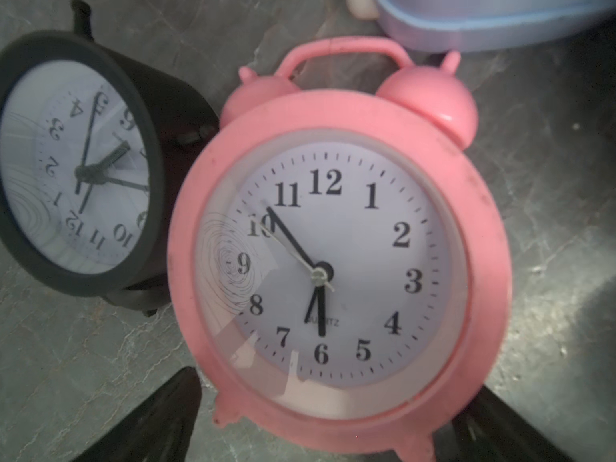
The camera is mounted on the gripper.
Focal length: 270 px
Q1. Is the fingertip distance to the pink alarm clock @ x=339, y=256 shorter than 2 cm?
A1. no

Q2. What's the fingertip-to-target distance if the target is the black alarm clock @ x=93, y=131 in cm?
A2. 11.9 cm

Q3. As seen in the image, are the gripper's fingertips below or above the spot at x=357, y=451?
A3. above

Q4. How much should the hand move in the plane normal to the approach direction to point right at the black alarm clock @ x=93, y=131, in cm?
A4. left 8.5 cm and up 7.2 cm

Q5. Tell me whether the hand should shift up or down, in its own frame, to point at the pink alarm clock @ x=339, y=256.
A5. up

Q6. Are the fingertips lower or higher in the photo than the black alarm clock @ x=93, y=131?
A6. lower

